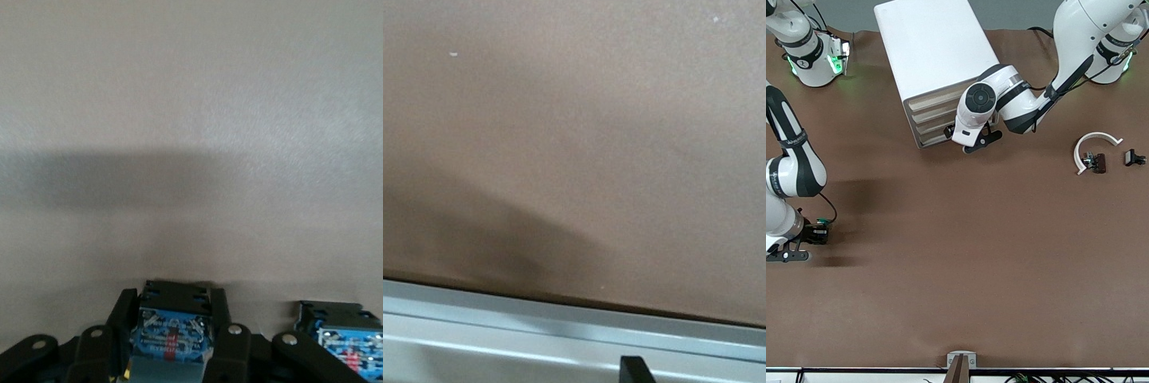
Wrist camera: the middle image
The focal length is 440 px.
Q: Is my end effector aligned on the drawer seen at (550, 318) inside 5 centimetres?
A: Yep.
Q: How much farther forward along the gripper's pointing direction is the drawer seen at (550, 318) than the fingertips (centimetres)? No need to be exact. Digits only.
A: 1
